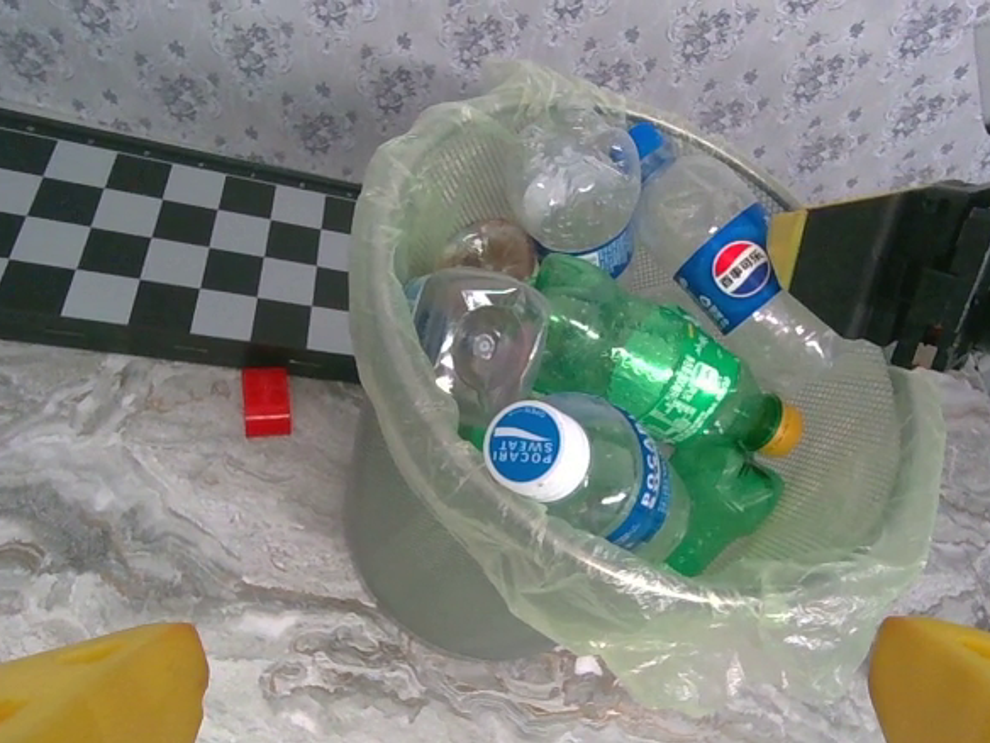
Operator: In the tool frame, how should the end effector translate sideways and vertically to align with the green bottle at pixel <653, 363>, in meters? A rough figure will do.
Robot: right by 0.05 meters / down by 0.04 meters
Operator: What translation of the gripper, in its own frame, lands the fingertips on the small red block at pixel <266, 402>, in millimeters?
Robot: left by 195 millimeters / down by 134 millimeters / forward by 369 millimeters
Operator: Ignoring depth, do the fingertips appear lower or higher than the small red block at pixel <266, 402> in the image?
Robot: lower
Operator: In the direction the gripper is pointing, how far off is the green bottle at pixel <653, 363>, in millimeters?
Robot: approximately 213 millimeters
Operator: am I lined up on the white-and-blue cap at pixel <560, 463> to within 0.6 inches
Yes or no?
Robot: no
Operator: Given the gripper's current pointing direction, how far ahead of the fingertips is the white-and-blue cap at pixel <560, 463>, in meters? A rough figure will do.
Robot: approximately 0.11 meters
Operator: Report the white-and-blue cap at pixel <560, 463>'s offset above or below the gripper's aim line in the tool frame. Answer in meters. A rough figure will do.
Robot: down by 0.04 meters
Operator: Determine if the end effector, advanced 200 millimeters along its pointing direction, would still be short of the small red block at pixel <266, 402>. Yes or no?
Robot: yes
